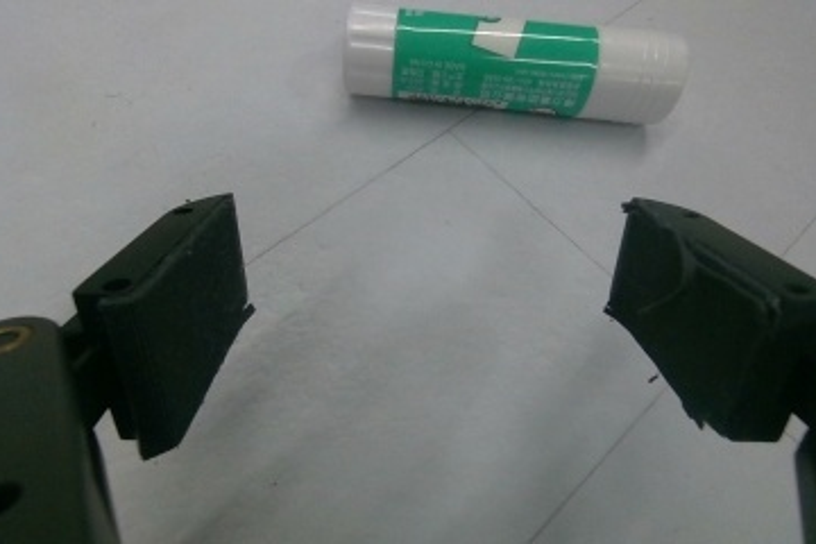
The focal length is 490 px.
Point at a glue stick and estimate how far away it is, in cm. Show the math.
Position in the image: (517, 64)
Endpoints: (345, 49), (685, 81)
Span in the image = √((685 − 345)² + (81 − 49)²) = 342 px
Physical span ≈ 9.5 cm
Depth = focal length × physical span ÷ span in the image = 490 × 9.5 ÷ 342 = 13.6 cm
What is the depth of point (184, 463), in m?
0.11
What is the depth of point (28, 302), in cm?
12.2
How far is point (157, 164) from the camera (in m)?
0.14
